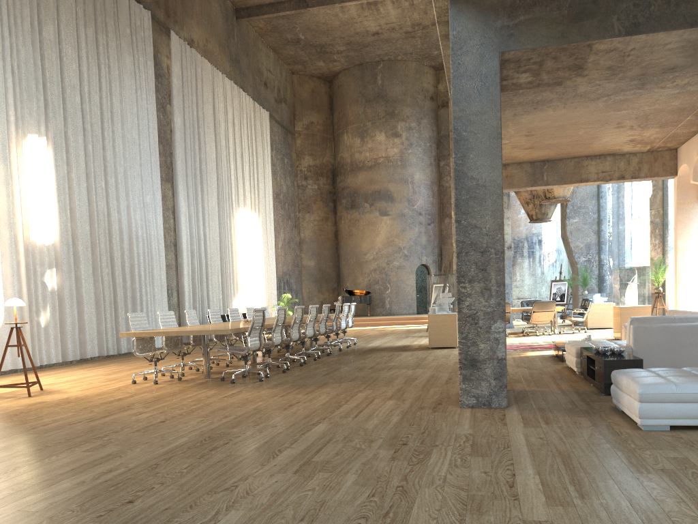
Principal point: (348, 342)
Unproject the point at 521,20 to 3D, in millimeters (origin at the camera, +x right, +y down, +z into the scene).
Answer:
(1546, -2892, 5380)

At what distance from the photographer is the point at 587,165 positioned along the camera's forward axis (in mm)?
12451

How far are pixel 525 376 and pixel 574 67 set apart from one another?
3.65 meters

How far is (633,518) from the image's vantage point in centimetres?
279

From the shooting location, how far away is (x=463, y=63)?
5517 mm

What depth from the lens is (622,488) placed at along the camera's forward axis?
3234mm

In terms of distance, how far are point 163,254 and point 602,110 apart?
36.4ft

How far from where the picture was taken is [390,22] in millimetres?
22756

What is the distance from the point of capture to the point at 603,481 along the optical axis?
3.36 meters

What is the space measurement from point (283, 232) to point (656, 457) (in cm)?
2310

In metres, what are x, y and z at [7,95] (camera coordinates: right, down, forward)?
(-6.12, -4.44, 10.74)

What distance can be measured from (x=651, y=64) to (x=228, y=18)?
1841cm

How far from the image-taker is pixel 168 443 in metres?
4.76

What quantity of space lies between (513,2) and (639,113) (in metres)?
5.23

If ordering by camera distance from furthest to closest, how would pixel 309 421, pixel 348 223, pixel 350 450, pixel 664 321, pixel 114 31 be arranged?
pixel 348 223 > pixel 114 31 > pixel 664 321 > pixel 309 421 > pixel 350 450

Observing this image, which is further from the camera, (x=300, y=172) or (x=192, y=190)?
(x=300, y=172)

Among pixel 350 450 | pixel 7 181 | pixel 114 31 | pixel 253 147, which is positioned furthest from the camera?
pixel 253 147

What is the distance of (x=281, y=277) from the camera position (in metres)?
25.3

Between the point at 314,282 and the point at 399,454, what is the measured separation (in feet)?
80.8

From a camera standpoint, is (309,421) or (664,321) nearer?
(309,421)

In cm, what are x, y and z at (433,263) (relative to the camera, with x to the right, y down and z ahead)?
(392, -370, 2770)

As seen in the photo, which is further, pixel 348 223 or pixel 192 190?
pixel 348 223

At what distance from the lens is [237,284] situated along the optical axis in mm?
20351
